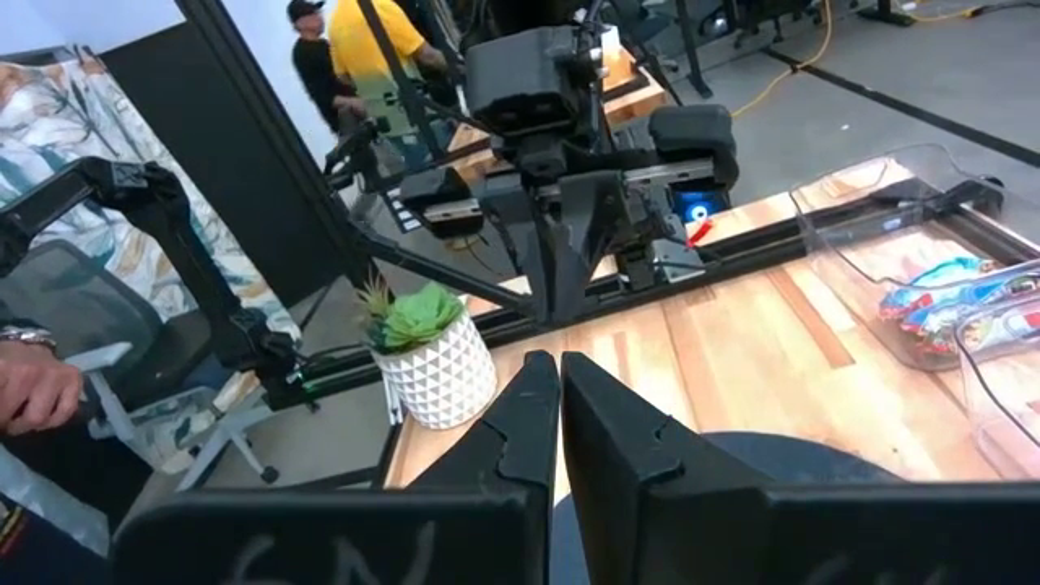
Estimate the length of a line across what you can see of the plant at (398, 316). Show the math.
True span ~ 11.9 cm
Edges: (364, 316), (457, 316)
Apparent span = 457 - 364 = 93 px
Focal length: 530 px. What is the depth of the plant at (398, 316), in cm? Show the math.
Depth = focal length * true span / apparent span = 530 * 11.9 / 93 = 67.8 cm
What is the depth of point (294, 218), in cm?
329.5
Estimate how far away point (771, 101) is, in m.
3.383
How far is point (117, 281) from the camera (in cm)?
211.7
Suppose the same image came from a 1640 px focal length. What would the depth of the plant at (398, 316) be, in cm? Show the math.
Depth = focal length * true span / apparent span = 1640 * 11.9 / 93 = 209.8 cm
